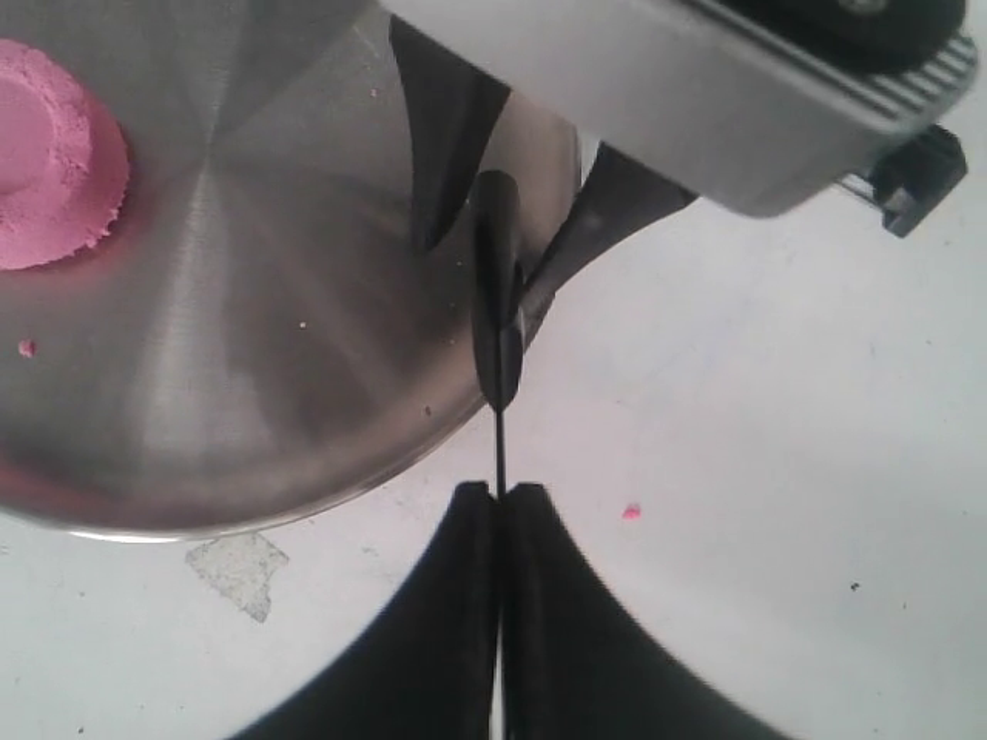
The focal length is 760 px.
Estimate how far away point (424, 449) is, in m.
0.25
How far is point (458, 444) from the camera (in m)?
0.26
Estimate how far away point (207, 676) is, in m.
0.24
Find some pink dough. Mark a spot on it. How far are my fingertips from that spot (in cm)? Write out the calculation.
Where the fingertips would meet: at (502, 538), depth ≈ 12.0 cm
Pink dough: at (64, 150), depth ≈ 22.9 cm
Forward = object depth - fingertip depth = 22.9 - 12.0 = 10.9 cm
Right of the fingertips ≈ -12.9 cm
Down from the fingertips ≈ -8.7 cm
Total distance = sqrt(forward^2 + right^2 + down^2) = sqrt(10.9^2 + (-12.9)^2 + (-8.7)^2) = 19.0 cm
